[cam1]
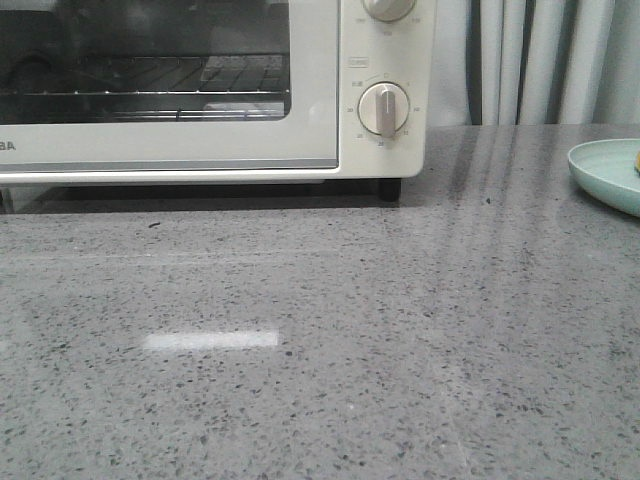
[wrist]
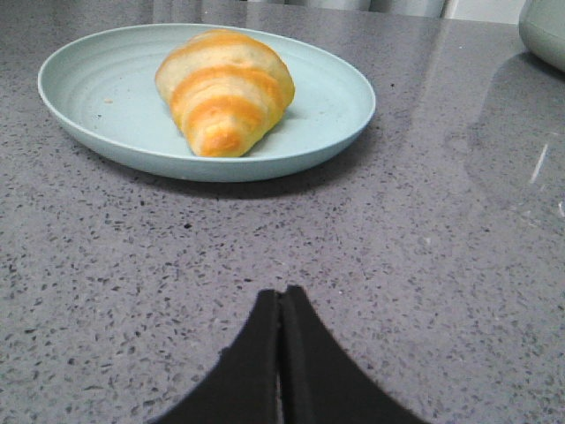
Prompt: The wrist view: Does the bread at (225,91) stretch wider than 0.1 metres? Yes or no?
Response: no

